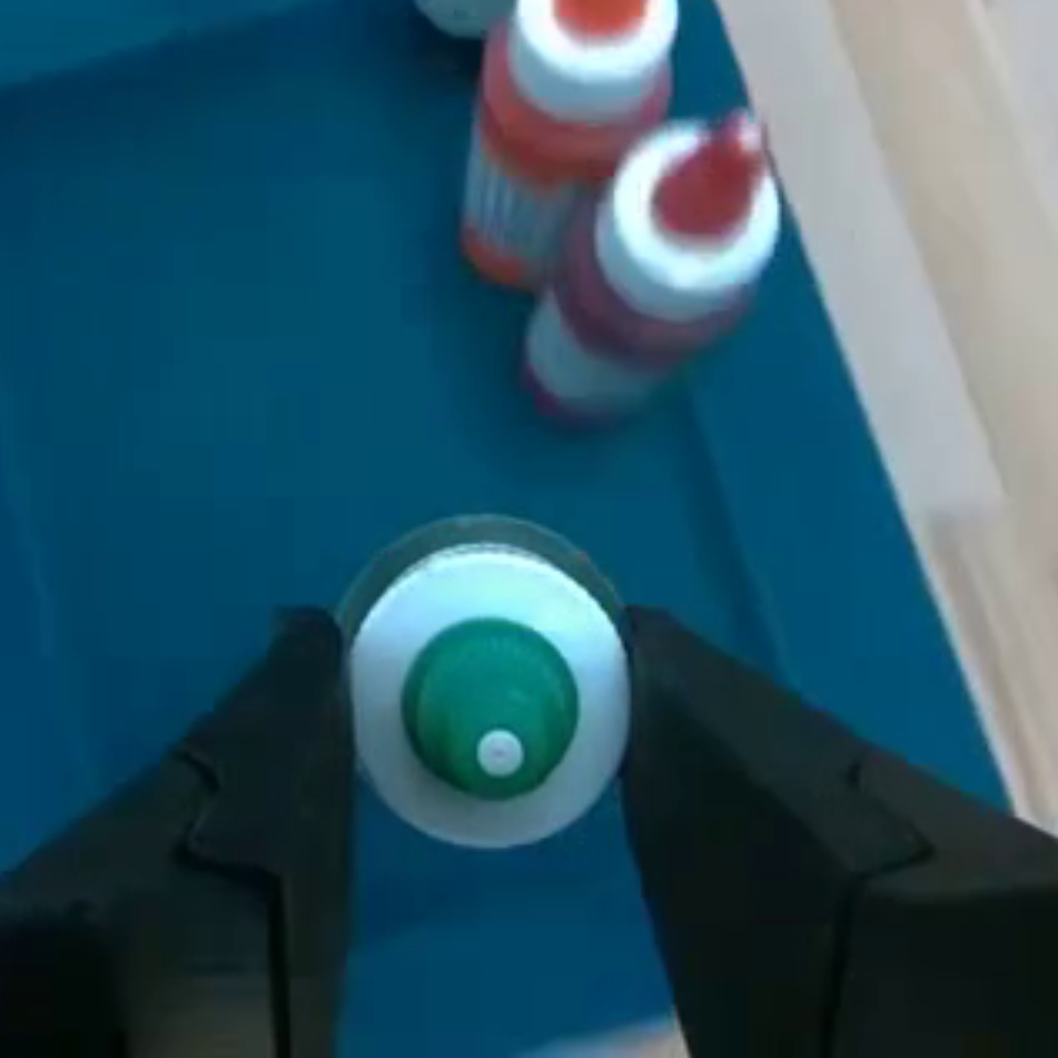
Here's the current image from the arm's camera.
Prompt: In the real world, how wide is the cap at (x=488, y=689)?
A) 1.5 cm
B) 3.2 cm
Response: A) 1.5 cm

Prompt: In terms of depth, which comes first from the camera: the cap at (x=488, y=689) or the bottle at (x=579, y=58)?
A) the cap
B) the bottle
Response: A) the cap

